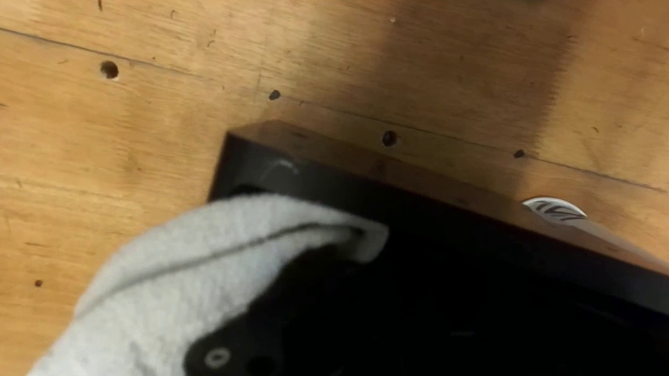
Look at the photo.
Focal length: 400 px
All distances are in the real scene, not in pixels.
Q: distance between point [626, 201] and point [260, 337]?

25.0 cm.

Range to point [328, 75]?

22.2 cm.

Where along the depth axis is point [9, 196], counting from the camera?

22.6 cm.

Estimate the distance from the camera to point [260, 337].

9.1 cm.

How far are point [532, 130] and point [602, 98] from each other?

4.4 cm.

From the camera, how far is point [468, 95]?

22.7 cm.

Based on this photo, what's the distance between point [9, 196] and point [468, 95]?

26.8 cm.

distance from camera to point [626, 201]?

24.4 cm.

